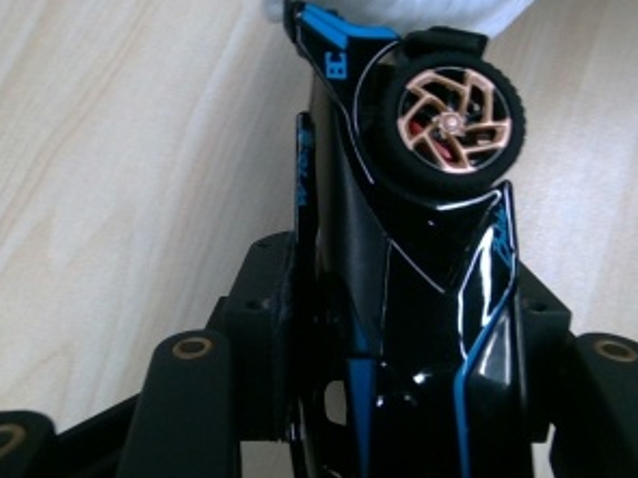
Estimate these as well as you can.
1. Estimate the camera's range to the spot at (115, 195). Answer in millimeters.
about 139mm
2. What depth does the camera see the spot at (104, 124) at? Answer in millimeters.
about 143mm
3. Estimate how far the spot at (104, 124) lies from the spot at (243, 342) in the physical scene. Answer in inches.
about 3.9in
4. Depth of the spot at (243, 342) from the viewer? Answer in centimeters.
about 7.4cm
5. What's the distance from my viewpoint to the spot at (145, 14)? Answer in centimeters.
about 14.8cm
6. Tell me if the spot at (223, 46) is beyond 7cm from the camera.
yes
